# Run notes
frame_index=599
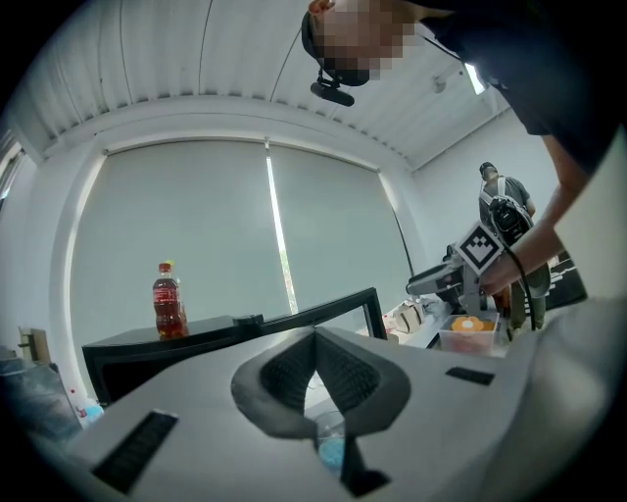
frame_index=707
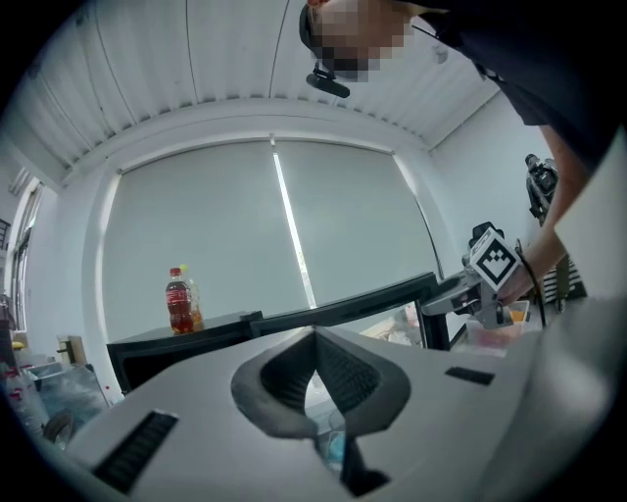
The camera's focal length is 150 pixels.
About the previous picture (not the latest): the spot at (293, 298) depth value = 103cm
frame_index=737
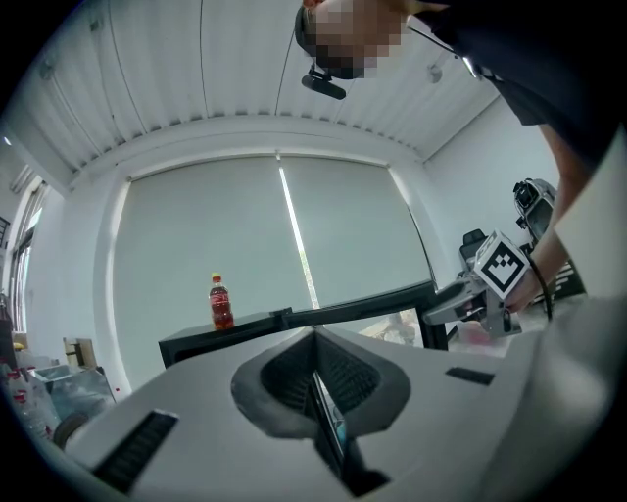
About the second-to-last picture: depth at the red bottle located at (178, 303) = 29cm
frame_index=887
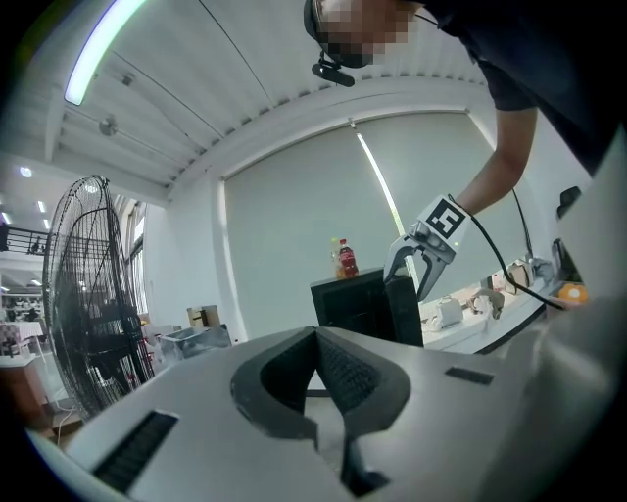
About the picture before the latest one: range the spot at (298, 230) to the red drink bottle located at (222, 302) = 96cm
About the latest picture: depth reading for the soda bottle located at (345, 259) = 62cm
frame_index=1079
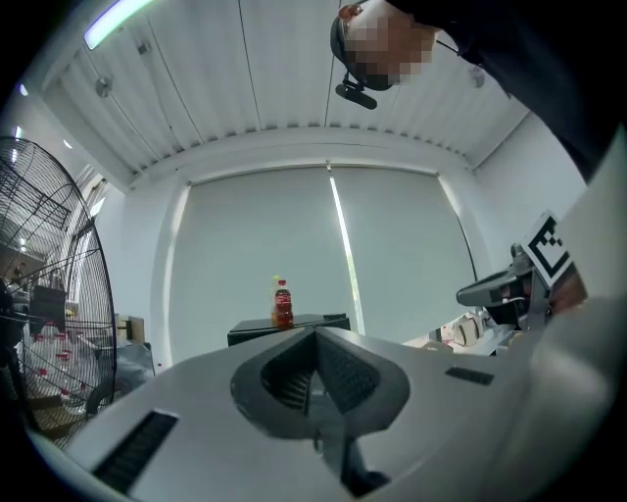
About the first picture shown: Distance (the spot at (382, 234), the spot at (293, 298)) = 131cm
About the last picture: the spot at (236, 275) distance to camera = 120cm
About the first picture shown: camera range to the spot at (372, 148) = 180cm
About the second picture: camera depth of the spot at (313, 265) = 109cm
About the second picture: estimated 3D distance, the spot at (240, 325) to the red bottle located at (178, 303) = 17cm
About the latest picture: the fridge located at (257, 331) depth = 41cm
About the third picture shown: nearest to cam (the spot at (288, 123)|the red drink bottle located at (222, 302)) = The red drink bottle located at (222, 302)
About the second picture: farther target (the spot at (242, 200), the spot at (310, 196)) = The spot at (310, 196)
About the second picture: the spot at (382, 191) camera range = 152cm
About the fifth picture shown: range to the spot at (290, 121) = 134cm
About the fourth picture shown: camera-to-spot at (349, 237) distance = 127cm
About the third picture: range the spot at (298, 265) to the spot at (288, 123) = 156cm
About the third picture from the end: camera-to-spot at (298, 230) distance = 129cm
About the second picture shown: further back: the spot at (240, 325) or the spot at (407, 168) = The spot at (407, 168)
